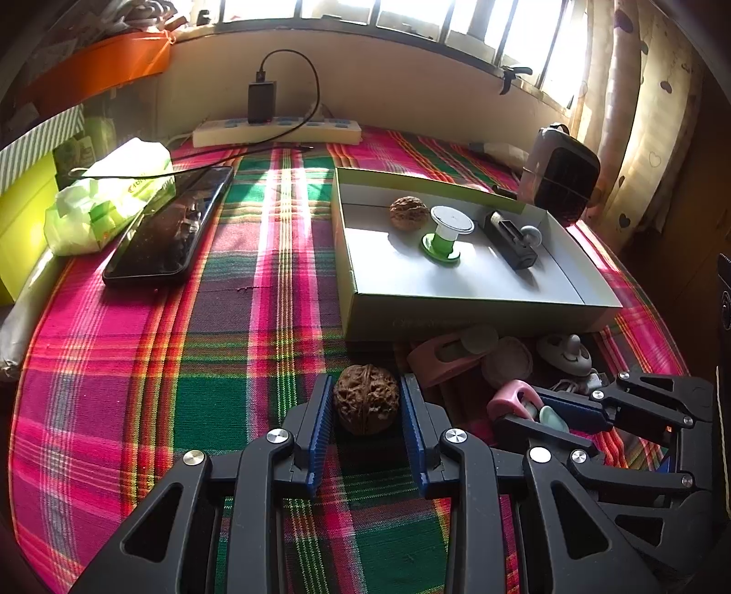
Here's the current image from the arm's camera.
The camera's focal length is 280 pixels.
The depth of the green-and-white spool @ 445,235 exceeds that of point 543,309 by 4.6 cm.
From the viewpoint of this photo, the phone @ 168,228 is 17.1 cm away.
The range from the camera to the shallow green box @ 479,315 is 13.9 cm.
From the viewpoint of this photo, the brown walnut @ 365,404 is 10.6 cm away.
Point 492,453 is at a depth of 6.9 cm.
In camera coordinates, point 286,528 has a depth of 8.4 cm.
Comparing point 318,201 with point 172,341, the object at greater depth is point 318,201.
The straight-line distance between the shallow green box @ 479,315 and the brown walnut @ 365,404 is 7.6 cm.
